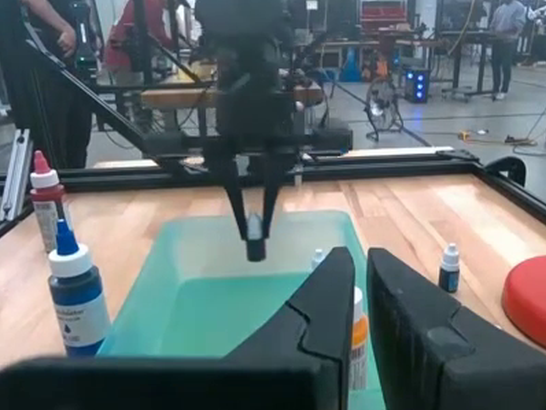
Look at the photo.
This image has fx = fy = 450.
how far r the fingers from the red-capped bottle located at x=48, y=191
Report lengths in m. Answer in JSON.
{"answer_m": 0.357}
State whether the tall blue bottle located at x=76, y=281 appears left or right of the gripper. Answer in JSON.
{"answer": "left"}
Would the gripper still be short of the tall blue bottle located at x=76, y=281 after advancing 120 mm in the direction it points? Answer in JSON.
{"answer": true}
